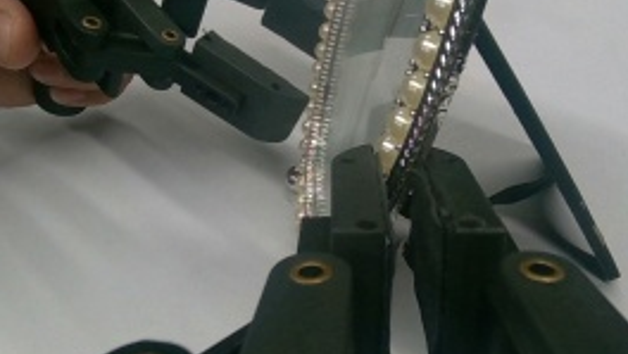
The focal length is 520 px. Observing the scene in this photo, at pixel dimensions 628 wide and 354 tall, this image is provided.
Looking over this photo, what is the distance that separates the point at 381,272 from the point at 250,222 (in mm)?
148

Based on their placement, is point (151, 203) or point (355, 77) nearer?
point (355, 77)

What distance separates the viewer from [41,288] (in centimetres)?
21.2

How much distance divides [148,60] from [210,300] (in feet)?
0.29

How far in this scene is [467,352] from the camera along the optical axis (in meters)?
0.08

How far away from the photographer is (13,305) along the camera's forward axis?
0.21 meters

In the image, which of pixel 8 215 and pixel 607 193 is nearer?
pixel 607 193

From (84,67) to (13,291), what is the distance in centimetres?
9.7

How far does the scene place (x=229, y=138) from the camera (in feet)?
0.85

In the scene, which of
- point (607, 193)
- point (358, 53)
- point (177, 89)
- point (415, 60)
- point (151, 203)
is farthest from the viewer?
point (177, 89)

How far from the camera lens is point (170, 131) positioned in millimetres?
270

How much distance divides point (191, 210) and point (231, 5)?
183 mm

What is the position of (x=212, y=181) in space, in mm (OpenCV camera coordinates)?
(-46, 2, 240)

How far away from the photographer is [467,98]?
0.26 meters

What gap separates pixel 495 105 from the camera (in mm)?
252

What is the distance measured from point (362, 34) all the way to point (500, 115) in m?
0.15

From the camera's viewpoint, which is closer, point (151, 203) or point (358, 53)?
point (358, 53)

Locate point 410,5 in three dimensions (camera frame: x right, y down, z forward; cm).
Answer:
(2.0, -3.5, 10.2)

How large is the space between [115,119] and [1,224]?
2.97 inches

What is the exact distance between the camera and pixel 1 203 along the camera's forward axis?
0.813ft

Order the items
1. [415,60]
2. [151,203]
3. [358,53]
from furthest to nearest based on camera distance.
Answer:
[151,203] > [358,53] > [415,60]

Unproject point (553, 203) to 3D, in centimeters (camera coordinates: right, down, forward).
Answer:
(9.8, 1.1, 20.7)

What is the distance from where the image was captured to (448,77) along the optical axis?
0.09 metres
